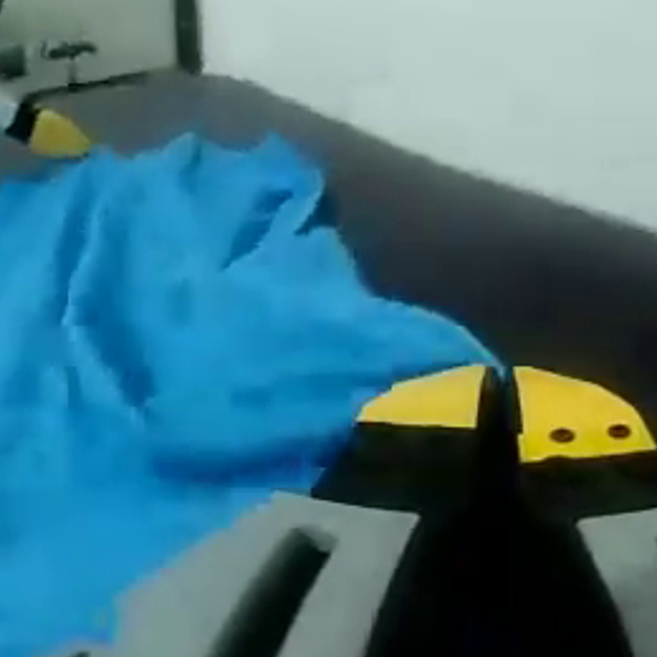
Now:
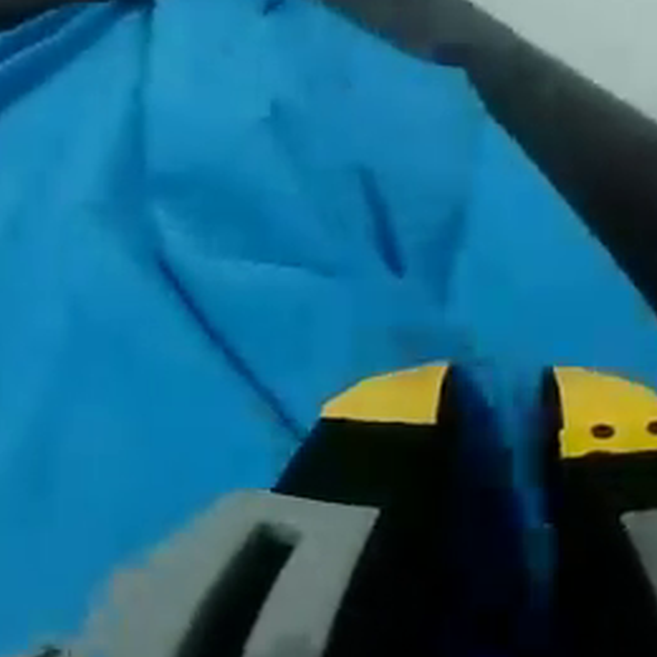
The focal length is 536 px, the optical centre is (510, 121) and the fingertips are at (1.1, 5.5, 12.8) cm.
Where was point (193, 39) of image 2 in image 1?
[122, 194]
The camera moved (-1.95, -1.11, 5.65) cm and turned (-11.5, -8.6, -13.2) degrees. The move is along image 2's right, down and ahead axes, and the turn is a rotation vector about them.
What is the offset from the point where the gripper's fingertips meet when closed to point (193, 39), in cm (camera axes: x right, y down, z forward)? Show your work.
In image 1: (122, 194)
Lens distortion: too large to triangulate
Depth by eye ≈ 26.1 cm
Right of the camera ≈ -17.8 cm
Down from the camera ≈ -4.6 cm
Offset = (right, down, depth) − fingertips = (-17.8, -4.6, 26.1) − (1.1, 5.5, 12.8) = (-18.9, -10.1, 13.3) cm
Between the fingers? no
